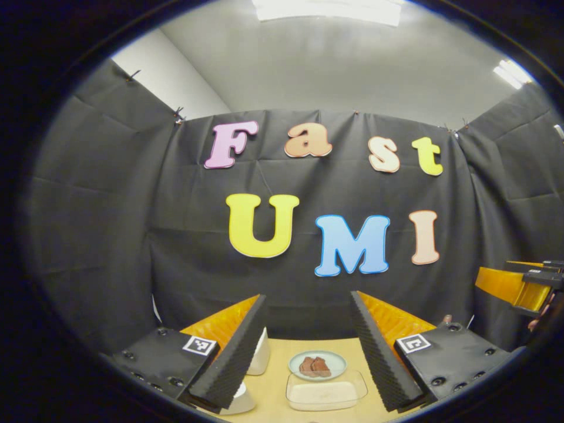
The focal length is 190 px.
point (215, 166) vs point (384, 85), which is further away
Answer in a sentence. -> In terms of distance to the camera, between point (215, 166) and point (384, 85) the larger belongs to point (384, 85).
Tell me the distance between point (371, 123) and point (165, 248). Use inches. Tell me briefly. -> The distance of point (371, 123) from point (165, 248) is about 56 inches.
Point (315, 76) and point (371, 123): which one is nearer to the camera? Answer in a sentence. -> Between point (315, 76) and point (371, 123), the one that comes first in depth is point (371, 123).
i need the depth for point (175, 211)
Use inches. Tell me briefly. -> Point (175, 211) has a depth from the camera of 36 inches.
